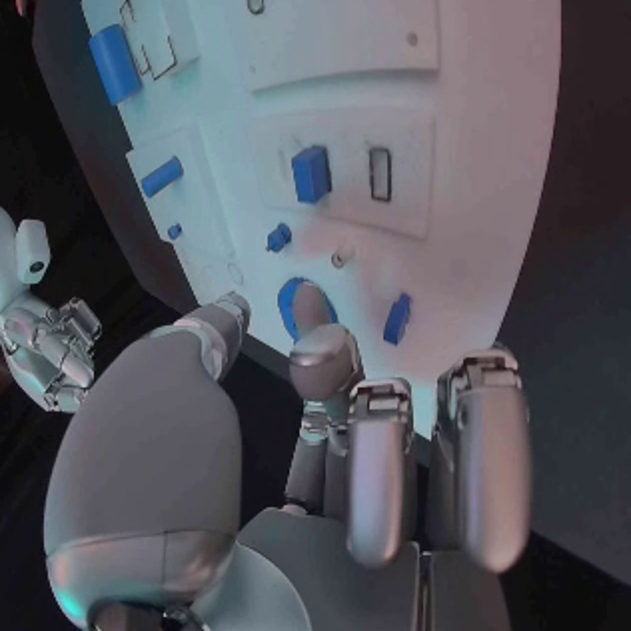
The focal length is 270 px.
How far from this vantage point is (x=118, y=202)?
1.316 feet

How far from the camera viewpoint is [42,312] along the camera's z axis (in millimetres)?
201

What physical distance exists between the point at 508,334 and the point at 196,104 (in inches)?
9.87

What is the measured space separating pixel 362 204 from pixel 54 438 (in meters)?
1.184

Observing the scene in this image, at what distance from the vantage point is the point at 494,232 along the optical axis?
122 mm

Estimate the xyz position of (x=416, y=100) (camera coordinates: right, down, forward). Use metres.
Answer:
(0.048, -0.080, 0.110)

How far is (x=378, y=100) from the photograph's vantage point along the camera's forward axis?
0.120m

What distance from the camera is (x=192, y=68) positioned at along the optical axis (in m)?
0.160

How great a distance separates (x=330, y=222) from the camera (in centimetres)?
18.3

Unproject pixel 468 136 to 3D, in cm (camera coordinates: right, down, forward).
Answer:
(7.0, -6.5, 10.6)

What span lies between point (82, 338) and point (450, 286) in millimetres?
335

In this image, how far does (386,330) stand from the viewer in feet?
0.561

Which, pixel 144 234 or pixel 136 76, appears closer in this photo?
pixel 136 76

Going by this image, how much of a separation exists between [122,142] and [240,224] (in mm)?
220

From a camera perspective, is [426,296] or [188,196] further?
[188,196]

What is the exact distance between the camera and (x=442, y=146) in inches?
4.56

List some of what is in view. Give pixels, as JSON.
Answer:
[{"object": "gear", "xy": [290, 302]}]

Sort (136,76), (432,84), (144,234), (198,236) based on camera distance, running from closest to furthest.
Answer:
(432,84) → (136,76) → (198,236) → (144,234)
